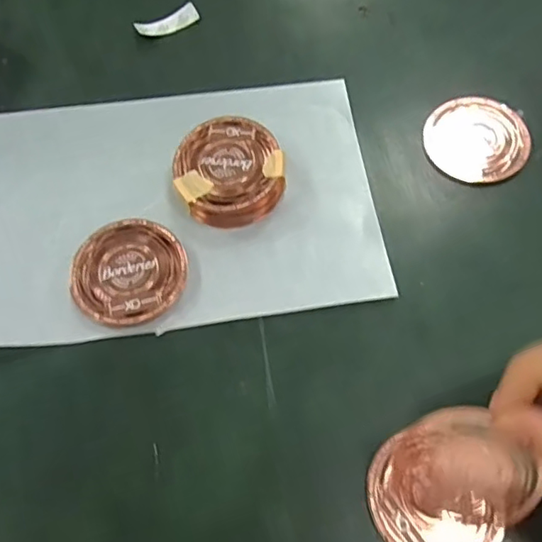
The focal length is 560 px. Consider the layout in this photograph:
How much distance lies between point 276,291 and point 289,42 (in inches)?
7.04

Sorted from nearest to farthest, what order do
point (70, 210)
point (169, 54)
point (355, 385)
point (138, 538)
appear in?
1. point (138, 538)
2. point (355, 385)
3. point (70, 210)
4. point (169, 54)

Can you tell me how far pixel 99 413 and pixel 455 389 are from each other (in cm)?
17.6

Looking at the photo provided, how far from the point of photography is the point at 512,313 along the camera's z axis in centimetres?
29.7

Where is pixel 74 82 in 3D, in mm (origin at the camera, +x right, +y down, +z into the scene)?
(-127, -121, 363)

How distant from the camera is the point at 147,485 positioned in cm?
26.4

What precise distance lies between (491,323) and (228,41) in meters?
0.246

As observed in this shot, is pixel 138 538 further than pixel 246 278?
No

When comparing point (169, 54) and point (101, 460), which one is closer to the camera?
point (101, 460)

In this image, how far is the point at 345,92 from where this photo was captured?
35.7 centimetres

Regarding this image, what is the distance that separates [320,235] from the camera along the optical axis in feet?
1.039

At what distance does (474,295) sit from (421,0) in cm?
21.5

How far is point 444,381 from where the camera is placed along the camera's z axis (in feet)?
0.929

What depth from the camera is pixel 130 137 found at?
34.5 centimetres

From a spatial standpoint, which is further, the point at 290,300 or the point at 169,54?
the point at 169,54

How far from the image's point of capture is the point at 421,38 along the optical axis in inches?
14.71

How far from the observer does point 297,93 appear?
0.357 meters

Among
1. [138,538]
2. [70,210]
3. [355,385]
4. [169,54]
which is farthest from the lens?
[169,54]

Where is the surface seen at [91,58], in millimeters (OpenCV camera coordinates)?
(-118, -140, 371)

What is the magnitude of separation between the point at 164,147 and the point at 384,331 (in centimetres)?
17.1

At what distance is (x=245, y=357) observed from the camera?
28.8cm

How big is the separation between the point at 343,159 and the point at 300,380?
0.137 metres

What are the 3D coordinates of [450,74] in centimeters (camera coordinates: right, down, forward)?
(11.5, -12.6, 36.1)
